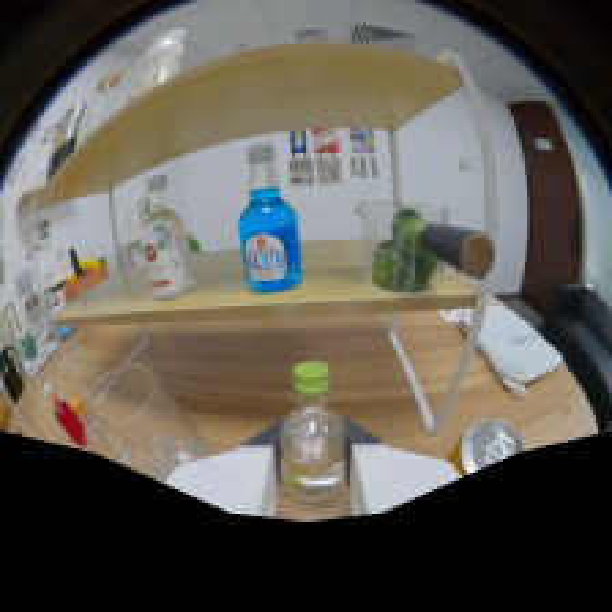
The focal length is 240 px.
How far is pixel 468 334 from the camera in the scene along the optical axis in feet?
0.473

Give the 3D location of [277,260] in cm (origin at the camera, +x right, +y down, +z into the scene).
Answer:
(-1.8, -2.9, 14.4)

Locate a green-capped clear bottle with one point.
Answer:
(312, 441)

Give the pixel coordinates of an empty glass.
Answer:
(121,402)

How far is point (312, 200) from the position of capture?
5.804ft

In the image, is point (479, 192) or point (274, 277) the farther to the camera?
point (479, 192)

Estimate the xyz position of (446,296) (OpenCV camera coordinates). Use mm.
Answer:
(89, -7, 133)

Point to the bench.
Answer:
(547,402)

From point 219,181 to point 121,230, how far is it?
3.195 feet

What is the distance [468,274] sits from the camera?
0.078 m

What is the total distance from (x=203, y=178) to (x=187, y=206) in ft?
0.917

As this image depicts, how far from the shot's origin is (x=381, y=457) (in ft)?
0.254

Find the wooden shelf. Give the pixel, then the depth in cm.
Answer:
[274, 293], 15.3 cm

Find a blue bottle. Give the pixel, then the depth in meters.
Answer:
(269, 241), 0.138 meters

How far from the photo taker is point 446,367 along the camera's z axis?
0.945 feet

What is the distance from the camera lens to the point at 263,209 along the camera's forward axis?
13.5cm

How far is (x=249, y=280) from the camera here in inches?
6.10

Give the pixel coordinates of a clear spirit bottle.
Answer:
(162, 247)

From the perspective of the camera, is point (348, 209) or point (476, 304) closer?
point (476, 304)

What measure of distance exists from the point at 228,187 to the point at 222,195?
0.085 metres

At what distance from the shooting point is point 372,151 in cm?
156.0

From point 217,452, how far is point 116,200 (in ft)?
4.836

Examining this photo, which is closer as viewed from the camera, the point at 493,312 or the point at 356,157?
the point at 493,312
